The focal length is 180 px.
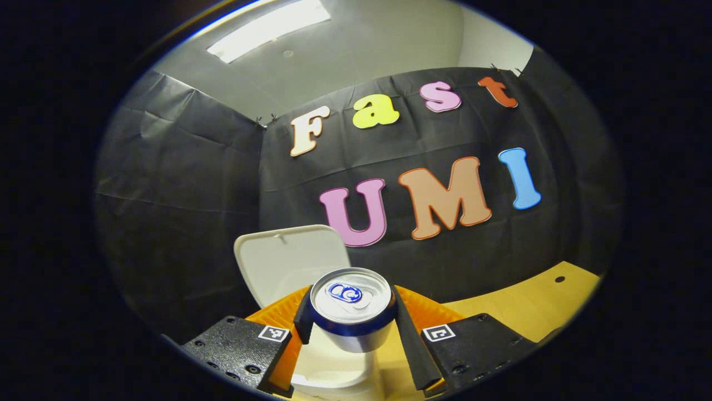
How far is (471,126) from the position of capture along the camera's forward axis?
60.1 cm

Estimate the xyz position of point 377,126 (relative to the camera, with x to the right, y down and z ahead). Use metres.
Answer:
(0.109, -0.416, 0.784)

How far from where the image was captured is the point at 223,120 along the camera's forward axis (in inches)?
26.02

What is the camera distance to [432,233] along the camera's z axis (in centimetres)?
66.4

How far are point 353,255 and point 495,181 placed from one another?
2.399 ft

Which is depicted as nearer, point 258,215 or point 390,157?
point 390,157

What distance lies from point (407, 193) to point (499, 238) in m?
0.472

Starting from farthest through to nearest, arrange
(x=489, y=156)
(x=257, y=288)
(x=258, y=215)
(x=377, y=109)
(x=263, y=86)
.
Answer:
(x=263, y=86) → (x=258, y=215) → (x=377, y=109) → (x=489, y=156) → (x=257, y=288)

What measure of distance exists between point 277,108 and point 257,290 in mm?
2452

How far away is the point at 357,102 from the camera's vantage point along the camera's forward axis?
0.830 metres

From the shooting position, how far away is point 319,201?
85.0cm

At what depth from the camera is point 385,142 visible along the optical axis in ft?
2.502

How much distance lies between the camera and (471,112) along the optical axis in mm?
594

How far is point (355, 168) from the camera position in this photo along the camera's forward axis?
0.802m

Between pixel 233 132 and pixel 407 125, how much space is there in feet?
3.058

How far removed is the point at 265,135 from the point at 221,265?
3.235 ft

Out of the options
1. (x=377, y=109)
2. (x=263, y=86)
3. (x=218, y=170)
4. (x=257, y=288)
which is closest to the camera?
(x=257, y=288)

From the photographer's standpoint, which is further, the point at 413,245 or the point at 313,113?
the point at 313,113

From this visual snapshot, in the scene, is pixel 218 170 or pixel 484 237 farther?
pixel 218 170

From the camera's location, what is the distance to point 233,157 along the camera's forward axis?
2.489 ft

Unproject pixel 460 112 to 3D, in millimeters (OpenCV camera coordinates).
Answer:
(492, -473, 618)

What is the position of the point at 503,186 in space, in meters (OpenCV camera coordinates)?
(0.621, -0.072, 0.546)

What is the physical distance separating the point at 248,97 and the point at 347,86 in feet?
5.204
